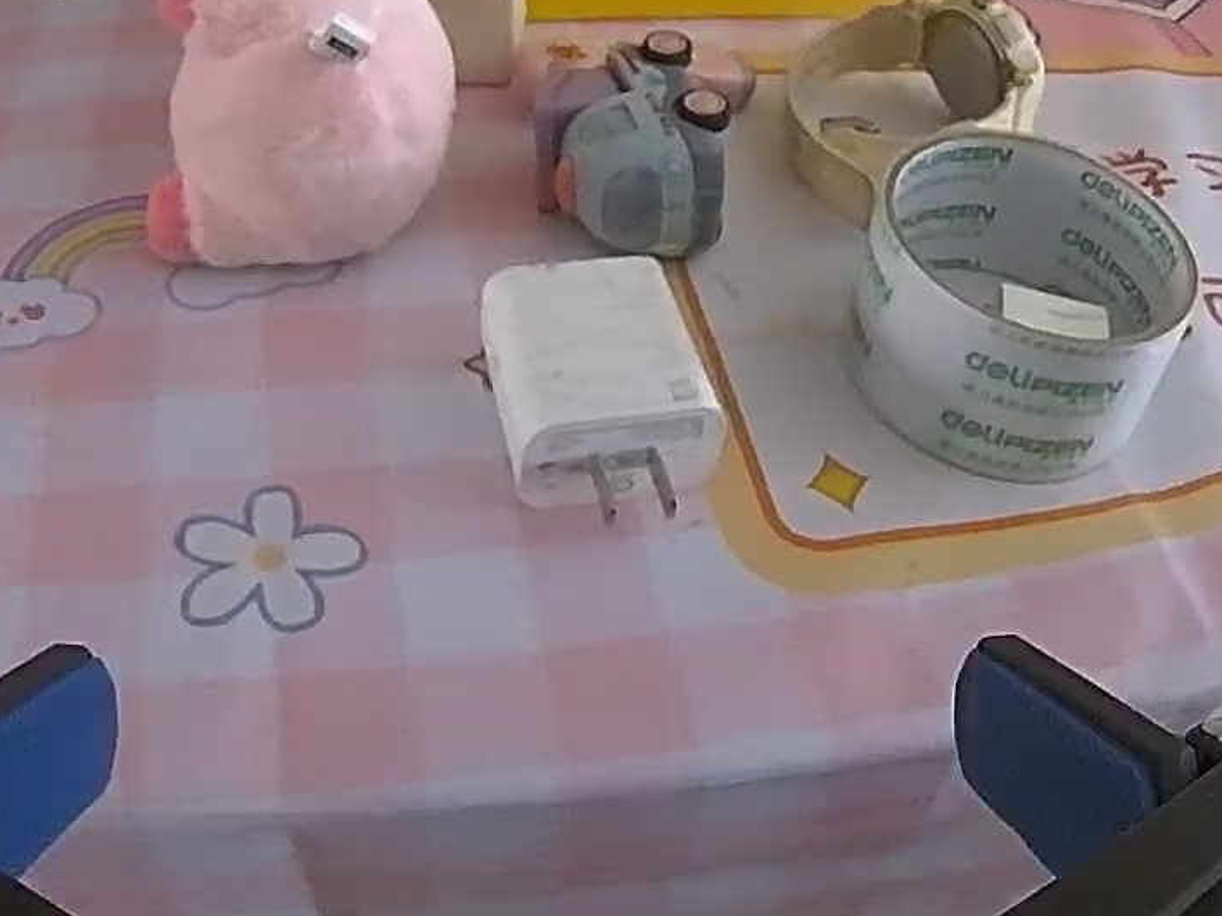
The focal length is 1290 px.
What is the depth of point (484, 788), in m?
0.227
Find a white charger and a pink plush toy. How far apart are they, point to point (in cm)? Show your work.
White charger: pixel (598, 386), depth: about 26.9 cm
Pink plush toy: pixel (305, 101), depth: about 28.4 cm
Offset across the image: about 9.1 cm
Depth offset = 28.4 - 26.9 = 1.5 cm
Total distance = sqrt(offset across the image^2 + depth offset^2) = sqrt(9.1^2 + 1.5^2) = 9.2 cm
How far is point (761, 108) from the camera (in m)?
0.397
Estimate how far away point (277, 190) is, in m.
0.298
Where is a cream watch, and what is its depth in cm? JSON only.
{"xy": [918, 83], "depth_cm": 41.3}
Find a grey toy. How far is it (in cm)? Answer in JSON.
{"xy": [650, 170], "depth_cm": 31.4}
